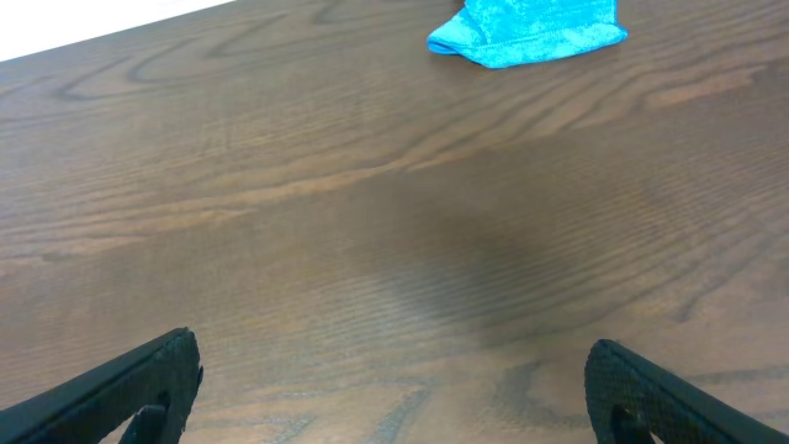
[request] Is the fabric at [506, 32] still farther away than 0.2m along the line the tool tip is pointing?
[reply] Yes
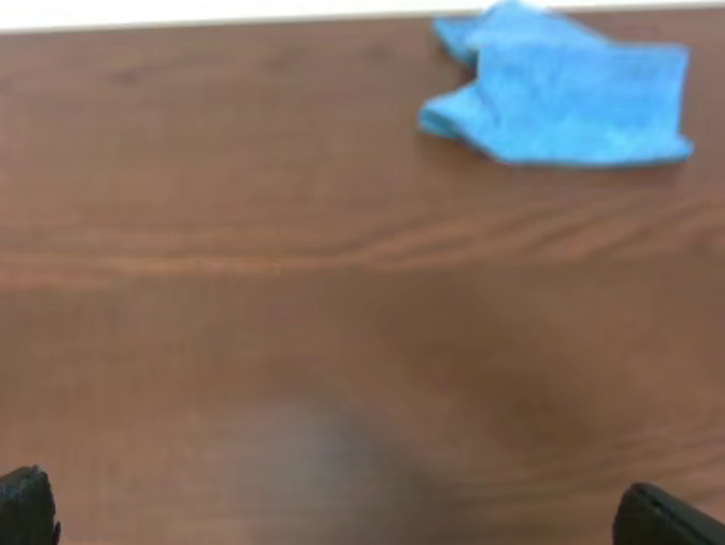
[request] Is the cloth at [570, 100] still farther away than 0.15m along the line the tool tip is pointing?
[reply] Yes
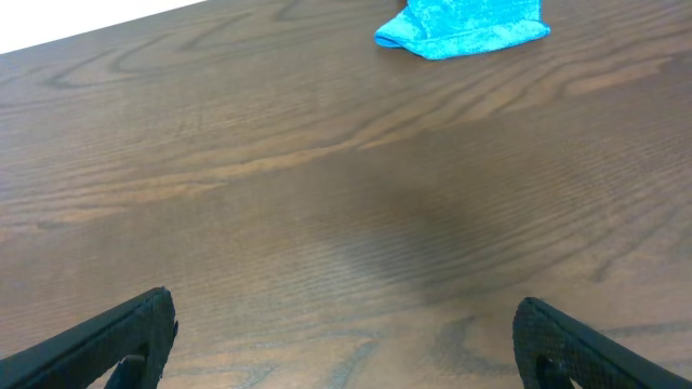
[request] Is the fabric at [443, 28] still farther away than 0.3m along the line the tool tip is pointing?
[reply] Yes
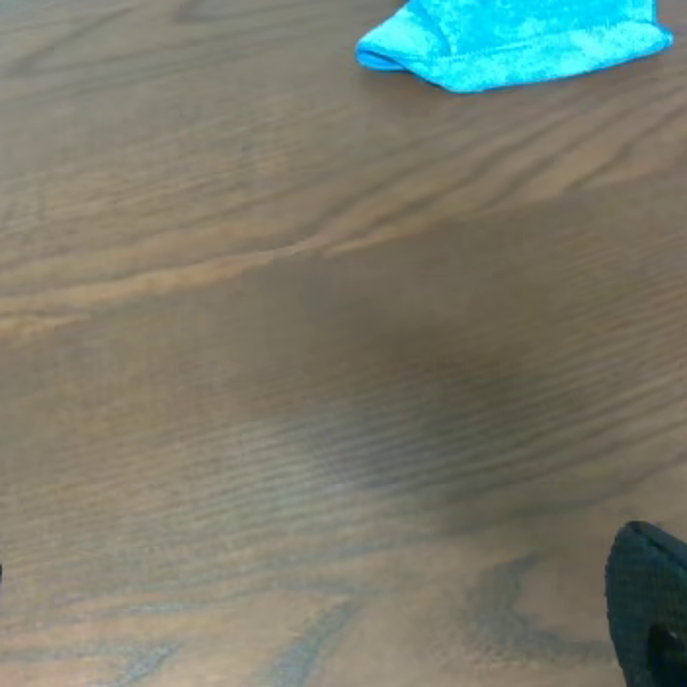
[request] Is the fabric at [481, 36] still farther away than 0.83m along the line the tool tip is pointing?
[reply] No
